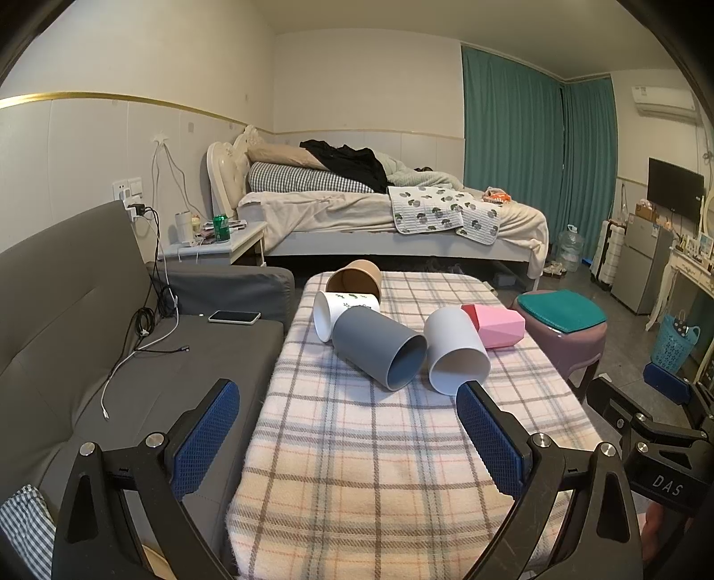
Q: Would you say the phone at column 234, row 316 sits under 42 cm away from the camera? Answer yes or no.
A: No.
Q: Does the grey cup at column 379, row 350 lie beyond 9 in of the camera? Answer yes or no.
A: Yes.
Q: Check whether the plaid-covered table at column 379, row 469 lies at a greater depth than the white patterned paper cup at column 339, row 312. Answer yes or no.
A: No.
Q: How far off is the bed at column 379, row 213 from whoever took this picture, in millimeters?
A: 1469 mm.
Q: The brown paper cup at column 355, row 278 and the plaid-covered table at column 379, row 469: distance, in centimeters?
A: 29.2 cm.
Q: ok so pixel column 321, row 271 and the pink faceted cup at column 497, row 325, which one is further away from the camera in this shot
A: Pixel column 321, row 271.
